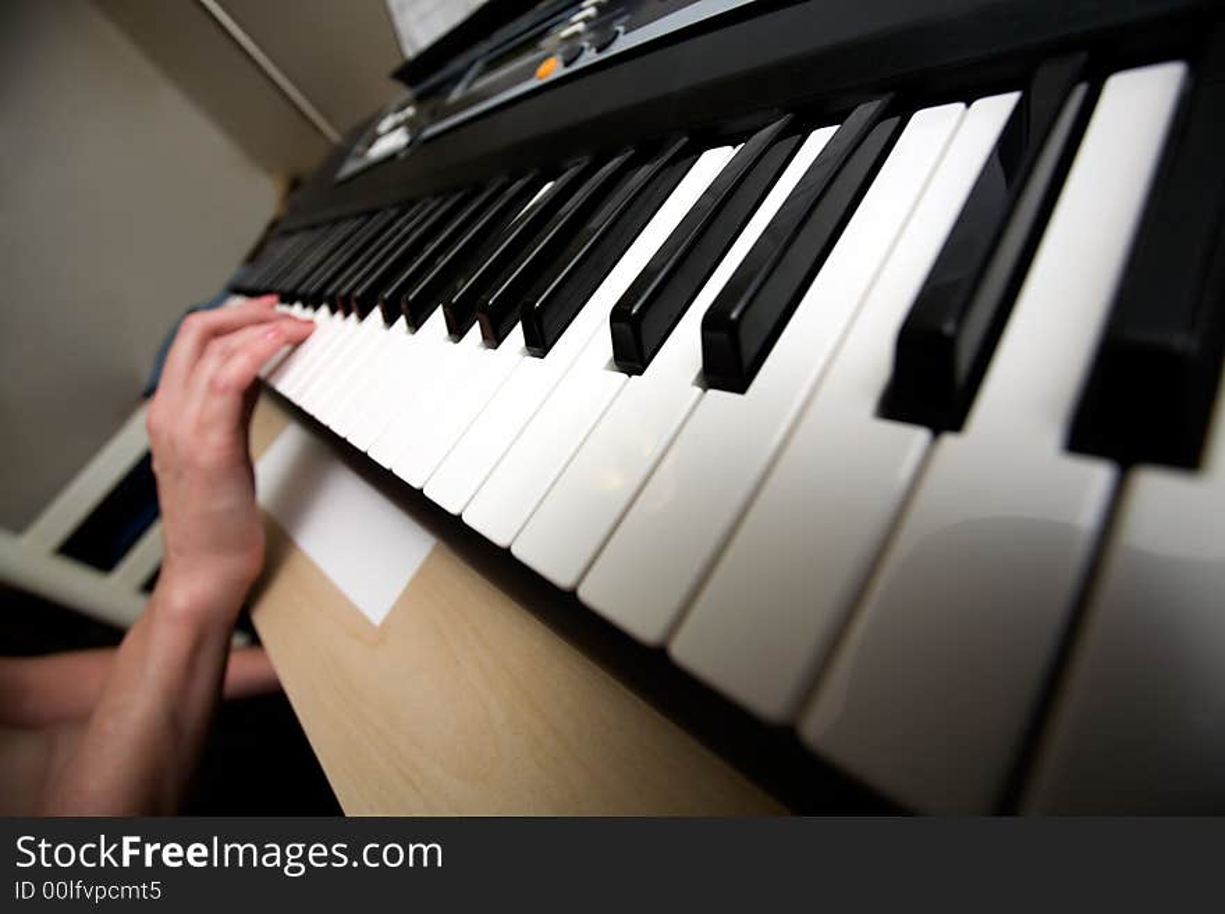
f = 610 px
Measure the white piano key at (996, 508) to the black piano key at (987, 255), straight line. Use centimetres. 4.1 centimetres
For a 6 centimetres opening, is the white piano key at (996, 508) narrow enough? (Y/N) Y
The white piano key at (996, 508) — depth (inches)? 3.7 inches
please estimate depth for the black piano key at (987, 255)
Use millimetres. 99 millimetres
